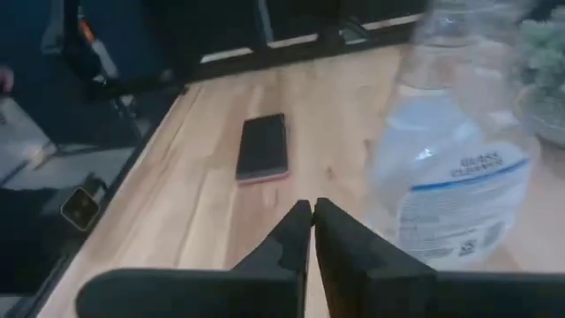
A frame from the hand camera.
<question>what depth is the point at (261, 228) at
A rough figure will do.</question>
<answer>about 12 in</answer>
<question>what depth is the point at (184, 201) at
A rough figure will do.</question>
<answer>about 15 in</answer>
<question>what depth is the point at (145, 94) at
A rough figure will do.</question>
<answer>about 28 in</answer>
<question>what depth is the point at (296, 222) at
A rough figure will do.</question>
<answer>about 3 in</answer>
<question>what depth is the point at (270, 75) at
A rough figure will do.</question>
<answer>about 25 in</answer>
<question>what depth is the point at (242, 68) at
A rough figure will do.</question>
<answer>about 27 in</answer>
